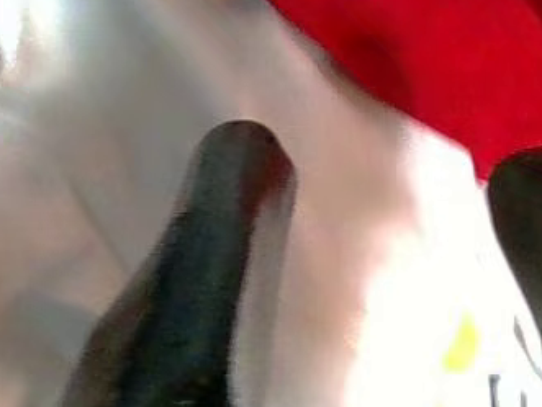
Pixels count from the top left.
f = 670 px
Range to the spot at 395,30? Answer: 16.7 cm
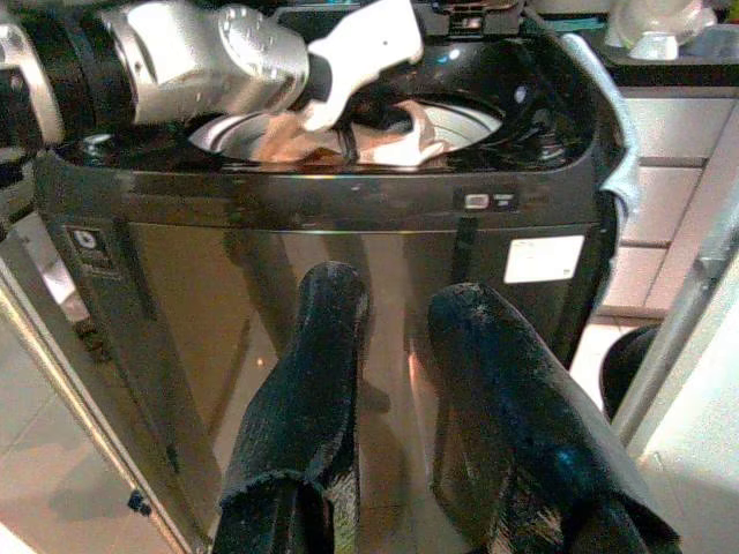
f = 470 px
Range to the spot at 121,339? Answer: 52.0 cm
